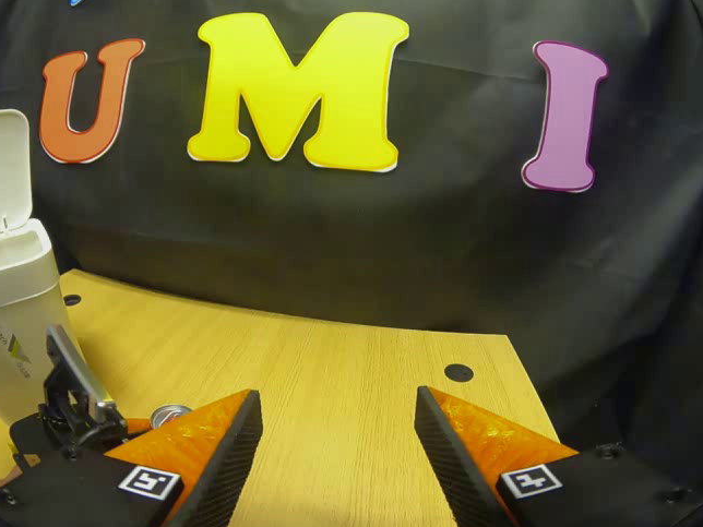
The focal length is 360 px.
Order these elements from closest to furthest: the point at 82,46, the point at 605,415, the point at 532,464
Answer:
1. the point at 532,464
2. the point at 82,46
3. the point at 605,415

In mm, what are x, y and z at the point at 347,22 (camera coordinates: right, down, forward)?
(-3, -431, 428)

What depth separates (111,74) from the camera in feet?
1.543

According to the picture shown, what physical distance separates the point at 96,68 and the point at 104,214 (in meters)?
0.362

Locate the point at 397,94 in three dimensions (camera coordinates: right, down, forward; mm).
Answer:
(73, -293, 475)

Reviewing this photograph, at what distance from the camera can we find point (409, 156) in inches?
20.21

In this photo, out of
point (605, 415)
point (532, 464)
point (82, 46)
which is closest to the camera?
point (532, 464)

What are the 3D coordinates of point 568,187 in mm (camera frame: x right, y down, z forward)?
(383, -146, 516)

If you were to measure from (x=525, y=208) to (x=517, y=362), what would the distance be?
352 millimetres

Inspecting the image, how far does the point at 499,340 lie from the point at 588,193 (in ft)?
1.322

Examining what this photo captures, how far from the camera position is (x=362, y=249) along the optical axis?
601 millimetres

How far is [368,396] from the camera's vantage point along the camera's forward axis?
528 millimetres

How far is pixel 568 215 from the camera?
543mm

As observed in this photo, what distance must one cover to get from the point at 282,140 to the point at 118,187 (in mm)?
359

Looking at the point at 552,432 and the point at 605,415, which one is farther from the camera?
the point at 605,415

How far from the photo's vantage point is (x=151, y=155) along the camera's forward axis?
0.539 meters

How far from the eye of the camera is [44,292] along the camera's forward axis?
264 millimetres

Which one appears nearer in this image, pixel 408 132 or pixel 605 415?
pixel 408 132

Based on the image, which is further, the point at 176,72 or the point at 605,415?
the point at 605,415

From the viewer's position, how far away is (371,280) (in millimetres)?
643

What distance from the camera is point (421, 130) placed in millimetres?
495

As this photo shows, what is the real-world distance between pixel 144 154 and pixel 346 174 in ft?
1.260

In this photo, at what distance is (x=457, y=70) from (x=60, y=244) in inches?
37.73
